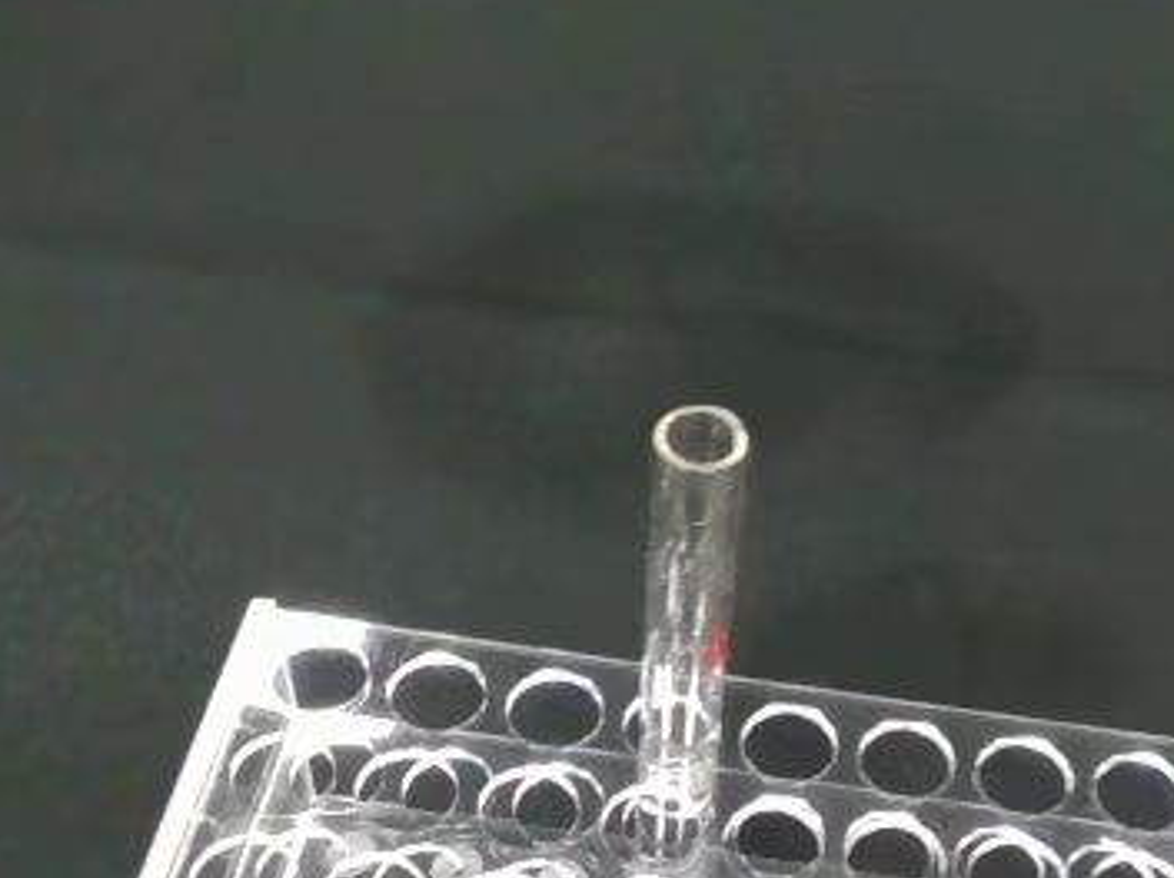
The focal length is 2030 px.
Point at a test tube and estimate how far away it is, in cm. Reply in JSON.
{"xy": [700, 440], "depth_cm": 35.3}
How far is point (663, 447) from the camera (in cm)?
34.5
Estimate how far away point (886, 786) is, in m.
0.421
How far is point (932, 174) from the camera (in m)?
0.638
